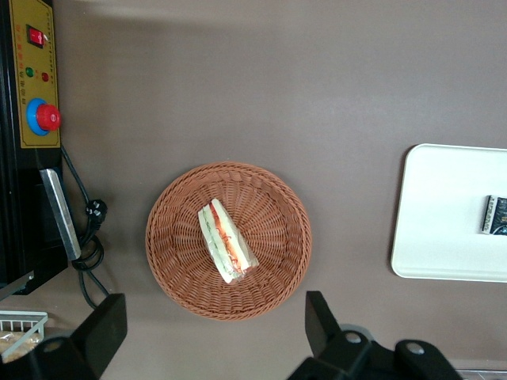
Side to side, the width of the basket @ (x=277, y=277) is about 292 millimeters.
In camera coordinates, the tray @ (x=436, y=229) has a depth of 604 millimeters.
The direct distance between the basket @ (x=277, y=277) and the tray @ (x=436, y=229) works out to 327 millimeters.
